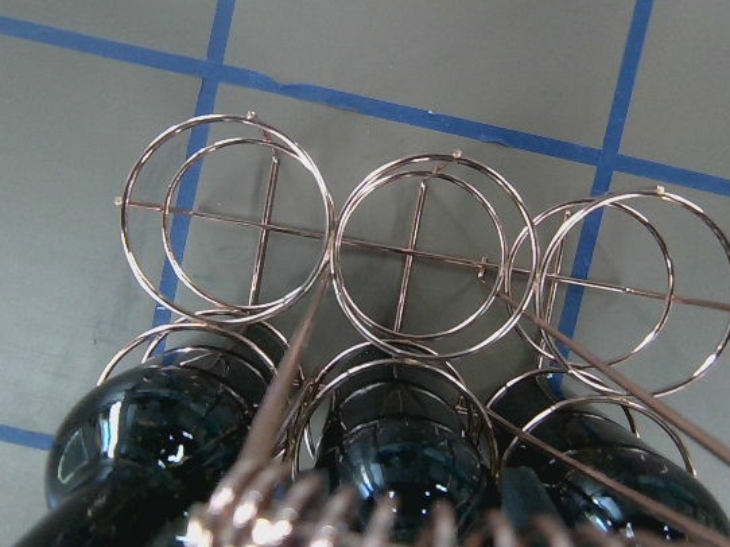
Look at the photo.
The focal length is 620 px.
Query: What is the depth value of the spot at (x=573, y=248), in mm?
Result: 368 mm
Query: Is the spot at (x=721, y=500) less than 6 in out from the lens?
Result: no
